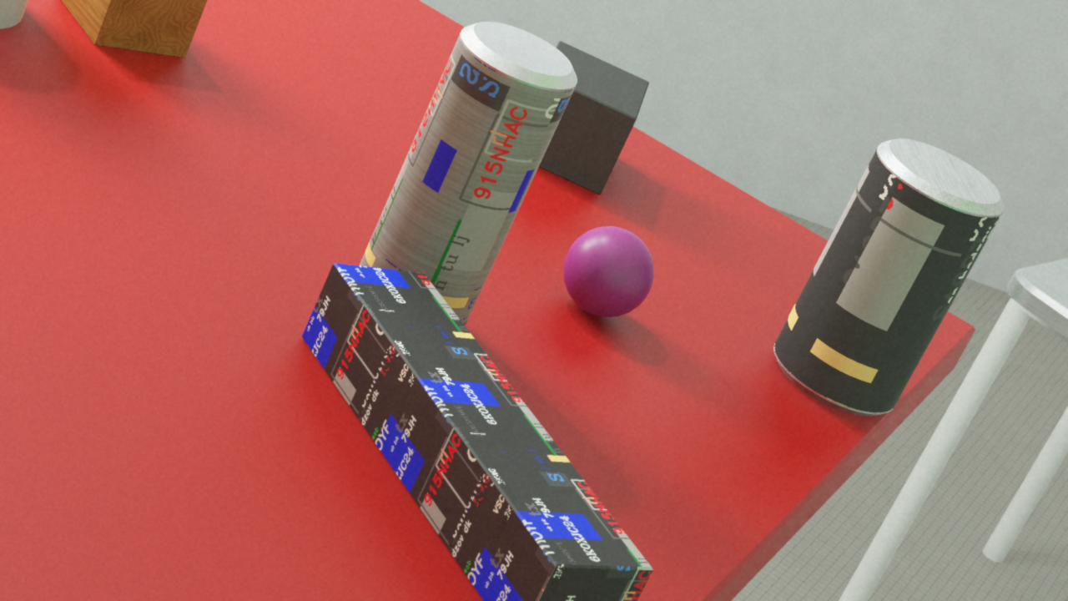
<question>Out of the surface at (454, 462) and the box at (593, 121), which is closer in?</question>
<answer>the surface at (454, 462)</answer>
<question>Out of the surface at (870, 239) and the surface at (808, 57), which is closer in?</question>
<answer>the surface at (870, 239)</answer>
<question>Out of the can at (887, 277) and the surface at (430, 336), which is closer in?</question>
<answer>the surface at (430, 336)</answer>
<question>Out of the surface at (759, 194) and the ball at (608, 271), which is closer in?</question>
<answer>the ball at (608, 271)</answer>
